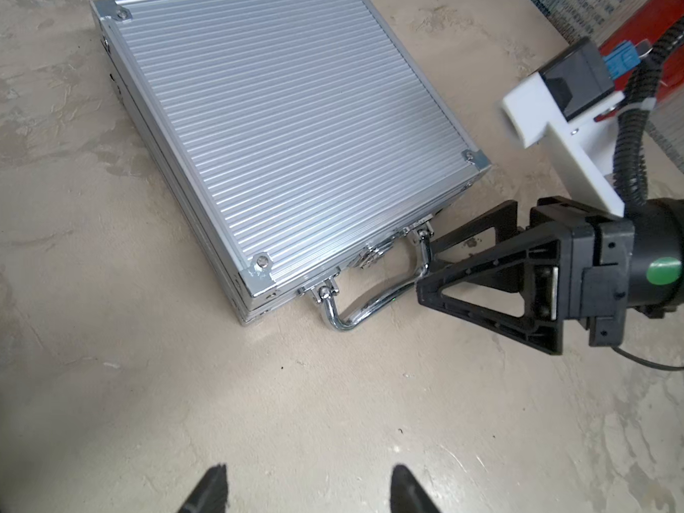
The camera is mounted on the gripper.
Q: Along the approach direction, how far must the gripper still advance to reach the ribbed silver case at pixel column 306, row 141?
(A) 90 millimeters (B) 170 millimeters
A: (B)
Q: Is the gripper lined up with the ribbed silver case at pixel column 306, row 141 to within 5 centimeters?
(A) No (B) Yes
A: (A)
